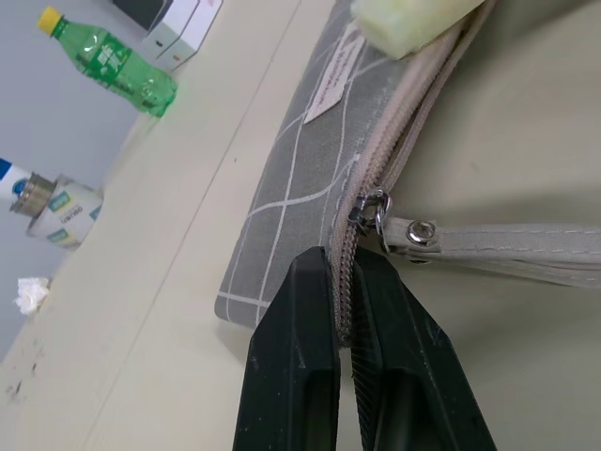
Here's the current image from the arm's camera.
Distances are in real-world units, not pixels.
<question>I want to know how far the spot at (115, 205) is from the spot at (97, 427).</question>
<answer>The distance is about 28.2 cm.</answer>
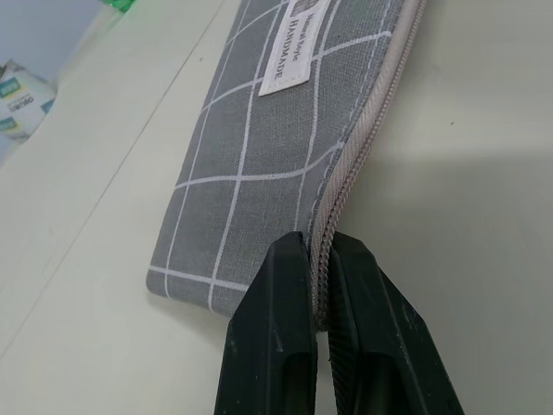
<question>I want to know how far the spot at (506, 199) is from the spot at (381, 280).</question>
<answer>The distance is about 4.8 cm.</answer>
